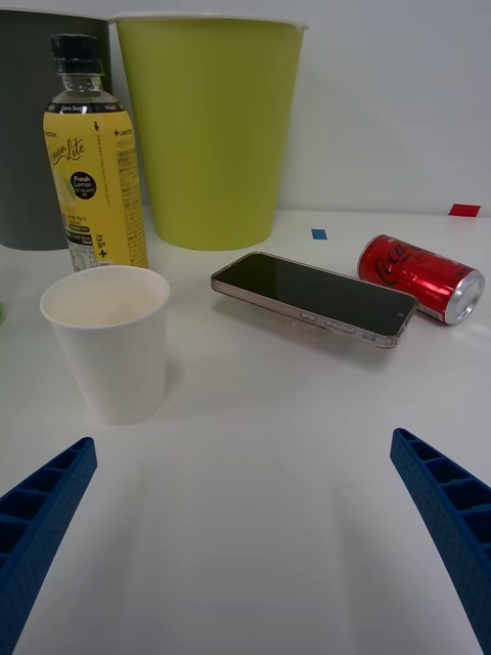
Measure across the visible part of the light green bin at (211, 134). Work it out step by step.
Real size ≈ 22.6 cm
Edges: (210, 17), (210, 250)
Size in pixels = 250 - 17 = 233 px
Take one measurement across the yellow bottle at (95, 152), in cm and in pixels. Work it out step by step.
Real size ≈ 6.1 cm
Edges: (50, 158), (135, 147)
Size in pixels = √((135 - 50)² + (158 - 147)²) = 86 px
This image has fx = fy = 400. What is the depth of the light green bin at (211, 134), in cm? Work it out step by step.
Depth = focal length × real size / size in pixels = 400 × 22.6 / 233 = 38.8 cm
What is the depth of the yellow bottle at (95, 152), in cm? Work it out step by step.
Depth = focal length × real size / size in pixels = 400 × 6.1 / 86 = 28.4 cm
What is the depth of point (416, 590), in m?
0.181
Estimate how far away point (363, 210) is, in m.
0.635
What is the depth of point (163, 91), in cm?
38.8
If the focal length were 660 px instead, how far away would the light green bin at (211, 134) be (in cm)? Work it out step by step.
Depth = focal length × real size / size in pixels = 660 × 22.6 / 233 = 64.0 cm
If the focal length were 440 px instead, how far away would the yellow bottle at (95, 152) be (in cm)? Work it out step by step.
Depth = focal length × real size / size in pixels = 440 × 6.1 / 86 = 31.2 cm
